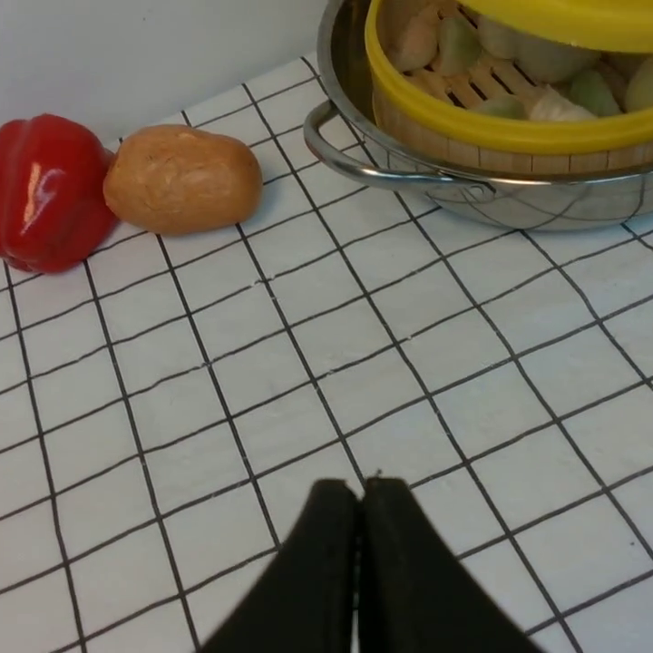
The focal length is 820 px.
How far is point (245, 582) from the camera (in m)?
0.362
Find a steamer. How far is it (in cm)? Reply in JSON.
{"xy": [563, 127], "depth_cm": 39.2}
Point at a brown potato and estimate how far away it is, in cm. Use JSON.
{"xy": [181, 180], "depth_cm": 45.7}
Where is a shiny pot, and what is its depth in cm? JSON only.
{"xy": [572, 194], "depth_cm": 39.7}
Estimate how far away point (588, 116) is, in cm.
41.1
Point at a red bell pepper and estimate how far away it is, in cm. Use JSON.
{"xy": [37, 190], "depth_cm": 46.2}
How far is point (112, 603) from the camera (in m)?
0.366
